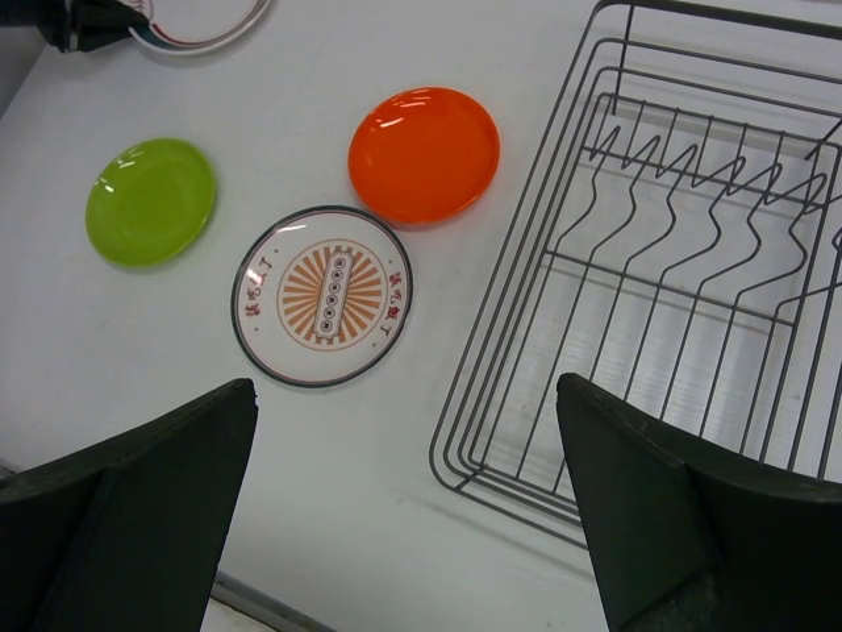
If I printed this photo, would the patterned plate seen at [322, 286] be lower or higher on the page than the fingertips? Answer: higher
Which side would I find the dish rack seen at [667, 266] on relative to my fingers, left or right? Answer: right
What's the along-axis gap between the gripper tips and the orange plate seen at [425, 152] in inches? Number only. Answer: 15.0
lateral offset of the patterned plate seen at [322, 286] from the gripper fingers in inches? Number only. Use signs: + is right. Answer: -3.6
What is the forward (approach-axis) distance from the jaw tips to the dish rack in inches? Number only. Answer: 9.7
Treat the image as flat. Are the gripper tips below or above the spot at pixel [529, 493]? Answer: above
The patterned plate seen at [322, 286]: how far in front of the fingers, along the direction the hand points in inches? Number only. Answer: 10.6
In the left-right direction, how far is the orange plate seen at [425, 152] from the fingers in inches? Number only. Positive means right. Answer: 0.4
